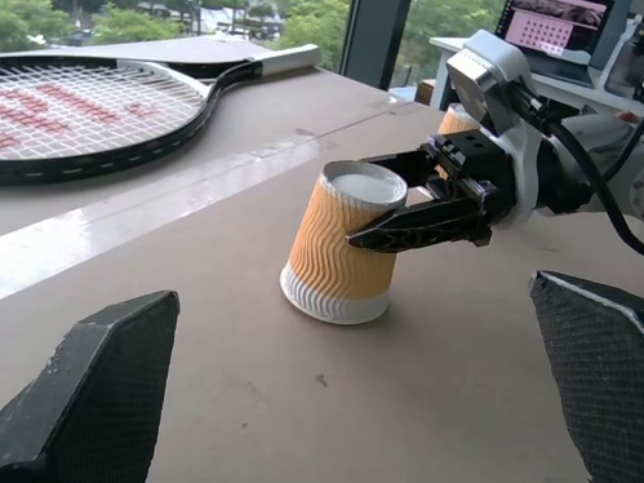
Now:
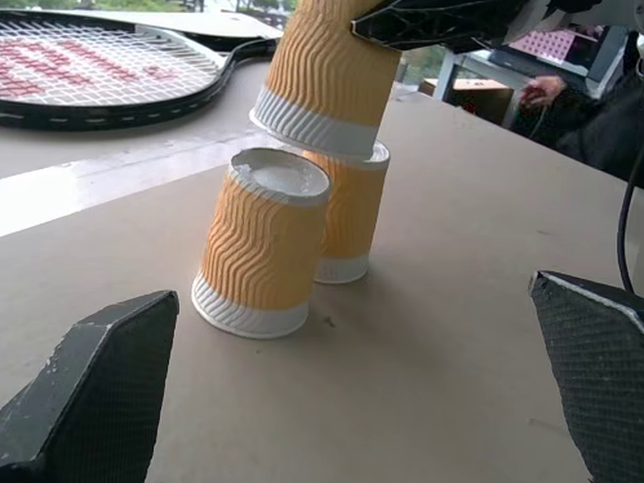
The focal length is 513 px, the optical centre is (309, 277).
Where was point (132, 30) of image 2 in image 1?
[113, 65]
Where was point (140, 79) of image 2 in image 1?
[120, 119]
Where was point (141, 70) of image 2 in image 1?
[122, 109]
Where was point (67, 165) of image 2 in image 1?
[41, 225]
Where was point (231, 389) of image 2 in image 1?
[206, 481]
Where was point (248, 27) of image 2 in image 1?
[234, 50]
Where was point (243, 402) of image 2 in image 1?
out of view
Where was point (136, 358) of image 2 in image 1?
on the gripper
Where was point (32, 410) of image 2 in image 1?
on the gripper
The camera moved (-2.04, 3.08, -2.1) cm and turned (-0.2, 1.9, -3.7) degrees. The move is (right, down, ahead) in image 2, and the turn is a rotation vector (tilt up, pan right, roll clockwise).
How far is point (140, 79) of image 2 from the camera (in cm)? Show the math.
Match in image 1: (120, 119)
Lens distortion: small
Corrected for the turn = (120, 119) rotated by (0.2, -1.9, 3.7) degrees = (111, 102)
Disparity in x = 111 - 140 = -29 px
Pixels from centre = 111 - 309 = -198 px
Depth = (focal length * move right - pixels from centre * move ahead) / disparity = (513 * (-2.04) - (-198) * (-2.1)) / (-29) = (-1046.52 - 415.8) / (-29) = -1462.32 / (-29) = 50.4 cm
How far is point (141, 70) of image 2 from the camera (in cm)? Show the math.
Match in image 1: (122, 109)
Lens distortion: small
Corrected for the turn = (122, 109) rotated by (0.2, -1.9, 3.7) degrees = (114, 92)
Disparity in x = 114 - 141 = -27 px
Pixels from centre = 114 - 309 = -195 px
Depth = (focal length * move right - pixels from centre * move ahead) / disparity = (513 * (-2.04) - (-195) * (-2.1)) / (-27) = (-1046.52 - 409.5) / (-27) = -1456.02 / (-27) = 53.9 cm
